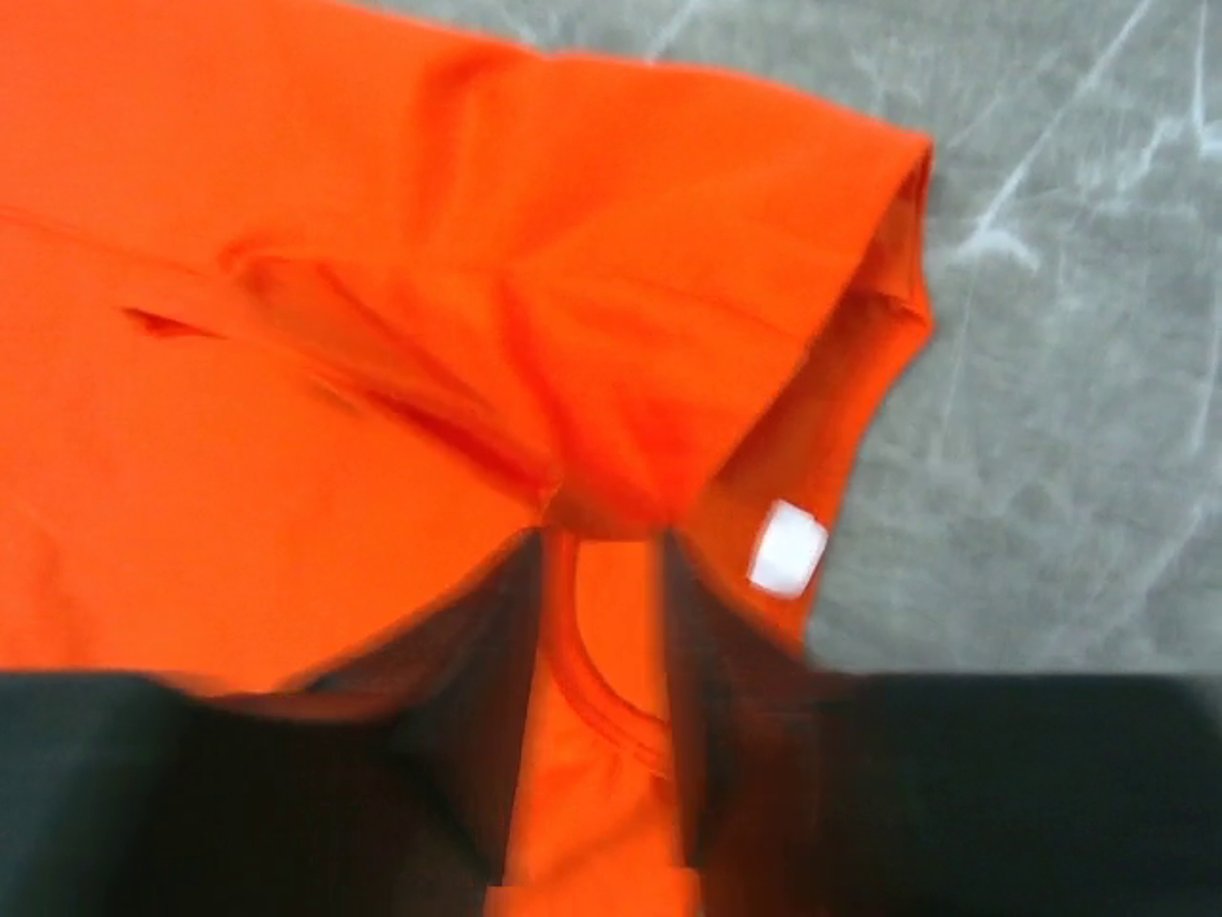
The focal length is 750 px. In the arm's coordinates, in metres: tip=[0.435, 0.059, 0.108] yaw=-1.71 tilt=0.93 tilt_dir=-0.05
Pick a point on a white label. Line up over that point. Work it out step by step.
White label: at (791, 543)
Where the gripper would land: (641, 527)
Error right in the image ≈ 0.045 m
Error up in the image ≈ -0.005 m
Image right, in the arm's axes = (cos(yaw), sin(yaw)) = (cos(-1.71), sin(-1.71)) = (-0.139, -0.990)
Image up, in the arm's axes = (-sin(yaw), cos(yaw)) = (0.990, -0.139)
Move = error right · image right + error up · image up = 0.045 · (-0.139, -0.990) + (-0.005) · (0.990, -0.139) = (-0.011, -0.044) m
New position = tip + move = (0.435, 0.059) + (-0.011, -0.044) = (0.424, 0.015) m
Length of the move = √((-0.011)² + (-0.044)²) = 0.045 m
Already lined up (within 0.02 m)? 0.045 ≥ 0.02, so no
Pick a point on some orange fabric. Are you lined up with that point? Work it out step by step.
Orange fabric: at (375, 295)
Where the gripper would land: (641, 527)
Error right in the image ≈ -0.087 m
Error up in the image ≈ 0.075 m
Image right, in the arm's axes = (cos(yaw), sin(yaw)) = (cos(-1.71), sin(-1.71)) = (-0.139, -0.990)
Image up, in the arm's axes = (-sin(yaw), cos(yaw)) = (0.990, -0.139)
Move = error right · image right + error up · image up = -0.087 · (-0.139, -0.990) + 0.075 · (0.990, -0.139) = (0.086, 0.076) m
New position = tip + move = (0.435, 0.059) + (0.086, 0.076) = (0.521, 0.135) m
Length of the move = √(0.086² + 0.076²) = 0.115 m
Lined up (within 0.02 m)? 0.115 ≥ 0.02, so no
